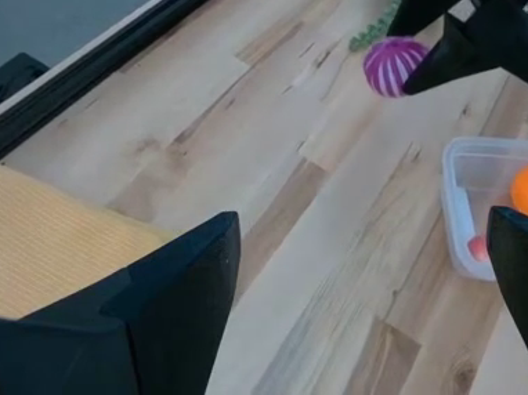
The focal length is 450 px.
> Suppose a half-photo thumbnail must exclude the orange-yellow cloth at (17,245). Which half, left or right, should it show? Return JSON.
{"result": "right"}
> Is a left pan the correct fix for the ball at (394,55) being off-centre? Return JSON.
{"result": "no"}
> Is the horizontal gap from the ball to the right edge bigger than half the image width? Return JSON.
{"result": "no"}
